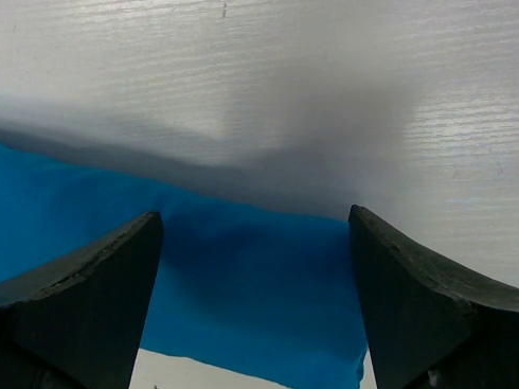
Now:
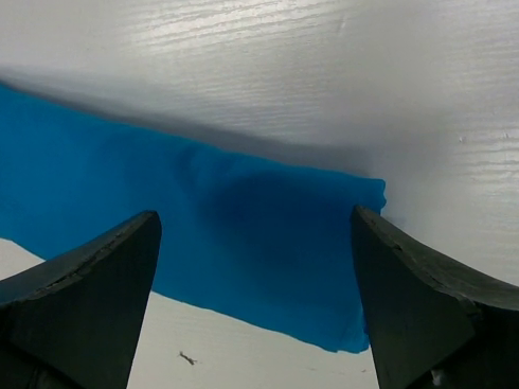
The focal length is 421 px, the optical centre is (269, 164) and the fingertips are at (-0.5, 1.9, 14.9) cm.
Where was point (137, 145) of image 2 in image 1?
[96, 192]
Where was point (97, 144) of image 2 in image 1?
[48, 191]
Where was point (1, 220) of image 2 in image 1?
out of view
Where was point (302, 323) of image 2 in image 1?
[289, 370]
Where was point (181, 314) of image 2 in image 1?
[155, 357]
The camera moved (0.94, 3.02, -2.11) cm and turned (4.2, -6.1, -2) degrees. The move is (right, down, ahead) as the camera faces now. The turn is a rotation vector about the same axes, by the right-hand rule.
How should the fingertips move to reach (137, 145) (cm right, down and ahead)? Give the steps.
In image 1: (96, 192)
Lens distortion: small
With the camera's turn undone = (96, 192) rotated by (-4.2, 6.1, 2) degrees = (144, 216)
Shift in y = 216 − 145 = 71 px
Pixels from centre = 216 − 164 = 52 px
Depth = (focal length × move down − pixels from centre × move ahead) ÷ shift = (421 × 3.02 − 52 × (-2.11)) ÷ 71 = (1271.42 − (-109.72)) ÷ 71 = 1381.14 ÷ 71 = 19.5 cm
Right of the camera = (x − centre x) × depth ÷ focal length = (137 − 269) × 19.5 ÷ 421 = -6.1 cm
Down from the camera = (y − centre y) × depth ÷ focal length = (145 − 164) × 19.5 ÷ 421 = -0.9 cm
From the fingertips = (right, down, depth) − fingertips = (-6.1, -0.9, 19.5) − (-0.5, 1.9, 14.9) = (-5.6, -2.8, 4.6) cm
Would closing now pinch that exact spot? no
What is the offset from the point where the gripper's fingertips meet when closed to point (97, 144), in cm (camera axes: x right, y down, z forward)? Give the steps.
In image 1: (48, 191)
Lens distortion: small
With the camera's turn undone = (48, 191) rotated by (-4.2, 6.1, 2) degrees = (100, 213)
Shift in y = 213 − 144 = 69 px
Pixels from centre = 213 − 164 = 49 px
Depth = (focal length × move down − pixels from centre × move ahead) ÷ shift = (421 × 3.02 − 49 × (-2.11)) ÷ 69 = (1271.42 − (-103.39)) ÷ 69 = 1374.81 ÷ 69 = 19.9 cm
Right of the camera = (x − centre x) × depth ÷ focal length = (97 − 269) × 19.9 ÷ 421 = -8.1 cm
Down from the camera = (y − centre y) × depth ÷ focal length = (144 − 164) × 19.9 ÷ 421 = -0.9 cm
From the fingertips = (right, down, depth) − fingertips = (-8.1, -0.9, 19.9) − (-0.5, 1.9, 14.9) = (-7.6, -2.8, 5.0) cm
Would closing now pinch that exact spot? no
